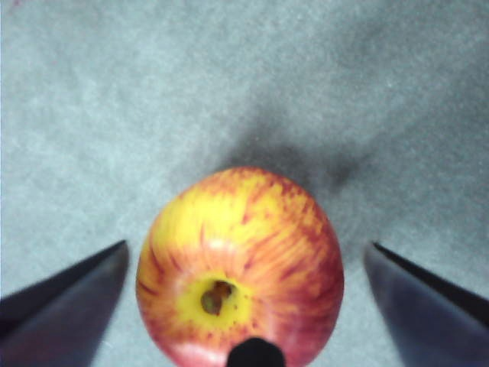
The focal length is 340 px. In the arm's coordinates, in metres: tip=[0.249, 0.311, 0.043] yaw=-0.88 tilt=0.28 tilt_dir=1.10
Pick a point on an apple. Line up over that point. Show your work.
Apple: pixel (240, 259)
Where the gripper would land: (250, 248)
Error right in the picture ≈ 0.000 m
Error up in the picture ≈ 0.006 m (measured in the arm's xy plane; from this camera angle, the point appears below the landing spot)
Picture right, in the arm's axes = (cos(yaw), sin(yaw)) = (cos(-0.88), sin(-0.88)) = (0.637, -0.771)
Picture up, in the arm's axes = (-sin(yaw), cos(yaw)) = (0.771, 0.637)
Move = error right × picture right + error up × picture up = 0.000 × (0.637, -0.771) + 0.006 × (0.771, 0.637) = (0.005, 0.004) m
New position = tip + move = (0.249, 0.311) + (0.005, 0.004) = (0.254, 0.315) m
Distance to move = √(0.005² + 0.004²) = 0.006 m
Lined up to begin with (within 0.02 m)? 0.006 < 0.02, so yes
